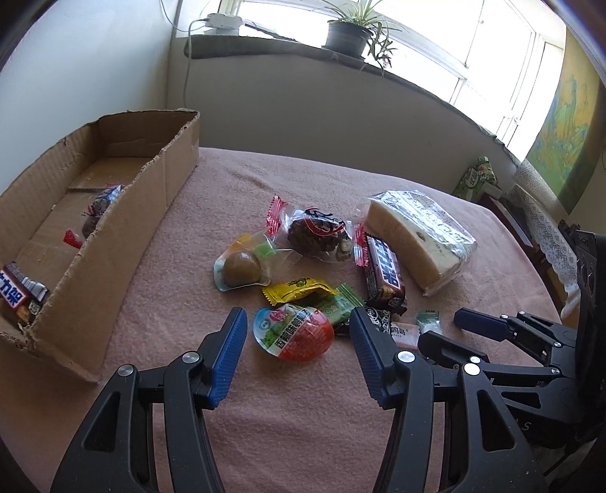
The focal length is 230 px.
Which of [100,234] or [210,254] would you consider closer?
[100,234]

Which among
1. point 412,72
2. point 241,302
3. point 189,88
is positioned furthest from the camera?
point 412,72

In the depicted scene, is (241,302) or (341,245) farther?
(341,245)

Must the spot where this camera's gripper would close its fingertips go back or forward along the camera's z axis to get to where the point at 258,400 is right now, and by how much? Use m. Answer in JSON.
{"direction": "back", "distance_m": 0.027}

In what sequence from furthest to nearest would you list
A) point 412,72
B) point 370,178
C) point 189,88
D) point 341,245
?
point 412,72
point 189,88
point 370,178
point 341,245

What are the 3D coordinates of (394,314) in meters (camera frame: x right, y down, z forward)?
(0.073, 0.048, 0.164)

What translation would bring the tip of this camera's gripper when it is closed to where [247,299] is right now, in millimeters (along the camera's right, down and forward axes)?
(-33, -5, 16)

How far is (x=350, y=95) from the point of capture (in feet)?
1.865

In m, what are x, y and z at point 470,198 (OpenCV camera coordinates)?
(0.737, -0.231, 0.779)

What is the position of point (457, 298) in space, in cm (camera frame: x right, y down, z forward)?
(15.8, 4.6, 19.0)

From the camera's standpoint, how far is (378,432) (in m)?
0.099

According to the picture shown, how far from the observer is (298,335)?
121 millimetres

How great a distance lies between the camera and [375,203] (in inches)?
8.52

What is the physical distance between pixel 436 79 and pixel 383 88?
1.114 meters

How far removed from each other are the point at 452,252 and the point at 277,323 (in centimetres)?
16.1

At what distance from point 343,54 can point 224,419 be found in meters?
0.769

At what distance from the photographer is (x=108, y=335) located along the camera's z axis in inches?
3.78

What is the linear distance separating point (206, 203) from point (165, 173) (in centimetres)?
5.3

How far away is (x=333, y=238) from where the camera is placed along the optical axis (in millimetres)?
172

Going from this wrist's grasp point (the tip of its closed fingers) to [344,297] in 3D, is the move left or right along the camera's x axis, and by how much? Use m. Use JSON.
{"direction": "right", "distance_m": 0.031}

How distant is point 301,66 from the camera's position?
49.5cm

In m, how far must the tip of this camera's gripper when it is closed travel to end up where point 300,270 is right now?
0.046

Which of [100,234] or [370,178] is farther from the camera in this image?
[370,178]

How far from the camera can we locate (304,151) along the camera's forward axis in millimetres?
692

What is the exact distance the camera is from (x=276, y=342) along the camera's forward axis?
0.388 feet

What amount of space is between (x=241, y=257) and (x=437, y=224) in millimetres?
184

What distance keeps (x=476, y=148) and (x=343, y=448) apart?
3.589 feet
